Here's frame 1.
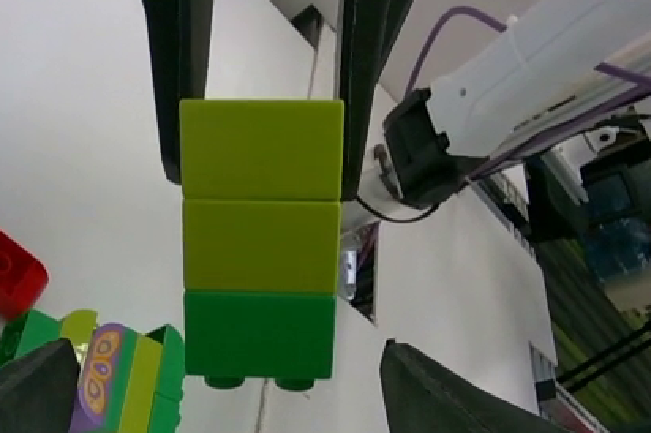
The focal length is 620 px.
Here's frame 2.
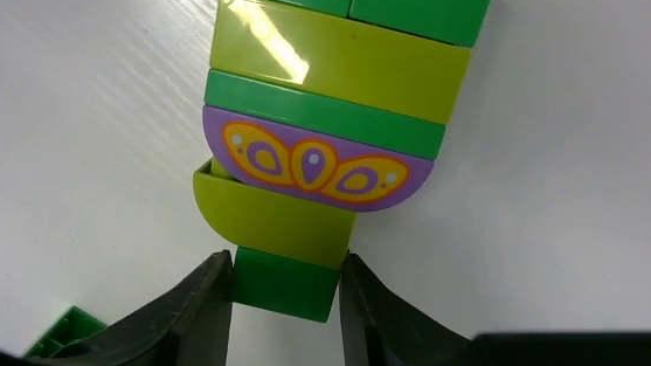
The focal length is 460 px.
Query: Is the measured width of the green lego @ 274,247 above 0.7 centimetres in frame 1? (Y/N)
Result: Y
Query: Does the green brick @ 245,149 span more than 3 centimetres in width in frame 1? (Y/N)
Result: N
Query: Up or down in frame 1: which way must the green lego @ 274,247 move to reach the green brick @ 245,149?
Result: up
